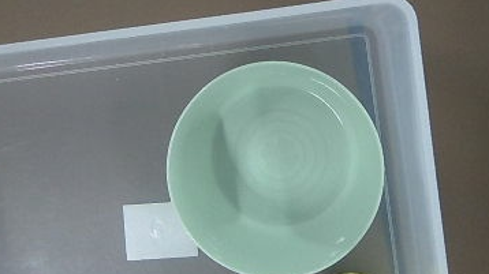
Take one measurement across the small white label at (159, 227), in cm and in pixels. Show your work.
Real span: about 3.4 cm
Endpoints: (158, 204), (161, 258)
Span in the image = sqrt((161 - 158)^2 + (258 - 204)^2) = 54 px
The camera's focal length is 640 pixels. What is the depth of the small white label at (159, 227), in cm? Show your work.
Depth = focal length * real span / span in the image = 640 * 3.4 / 54 = 40.3 cm
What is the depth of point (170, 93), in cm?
39.6
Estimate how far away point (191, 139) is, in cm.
37.7
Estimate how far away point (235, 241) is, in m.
0.375
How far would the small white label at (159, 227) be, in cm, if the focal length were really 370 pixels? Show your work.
Depth = focal length * real span / span in the image = 370 * 3.4 / 54 = 23.3 cm
